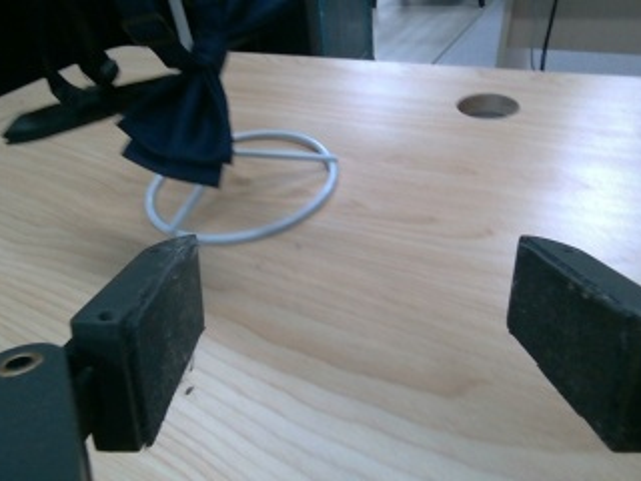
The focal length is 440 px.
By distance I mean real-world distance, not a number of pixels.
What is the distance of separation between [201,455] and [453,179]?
21.9 centimetres

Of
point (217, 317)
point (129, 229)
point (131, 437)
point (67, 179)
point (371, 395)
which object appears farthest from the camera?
point (67, 179)

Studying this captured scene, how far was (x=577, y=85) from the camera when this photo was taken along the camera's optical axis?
1.230ft

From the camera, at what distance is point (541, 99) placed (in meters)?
0.361

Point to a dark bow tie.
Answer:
(183, 115)

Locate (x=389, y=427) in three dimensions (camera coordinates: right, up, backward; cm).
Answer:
(2.7, -7.3, -16.8)

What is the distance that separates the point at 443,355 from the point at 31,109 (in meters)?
0.516

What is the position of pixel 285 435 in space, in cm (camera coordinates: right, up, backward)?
(-1.4, -7.7, -17.1)

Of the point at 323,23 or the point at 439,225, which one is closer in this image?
the point at 439,225

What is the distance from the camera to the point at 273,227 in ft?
0.866

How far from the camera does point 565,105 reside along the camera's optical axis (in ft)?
1.143

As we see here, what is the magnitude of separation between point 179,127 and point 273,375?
0.117 meters

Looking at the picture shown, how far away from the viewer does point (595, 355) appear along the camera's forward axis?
75mm

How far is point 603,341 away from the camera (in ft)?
0.239

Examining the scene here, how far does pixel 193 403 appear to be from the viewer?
0.609ft

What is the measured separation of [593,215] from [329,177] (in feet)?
0.529

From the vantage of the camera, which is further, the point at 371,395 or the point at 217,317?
the point at 217,317

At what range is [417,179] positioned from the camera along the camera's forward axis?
29.3 centimetres
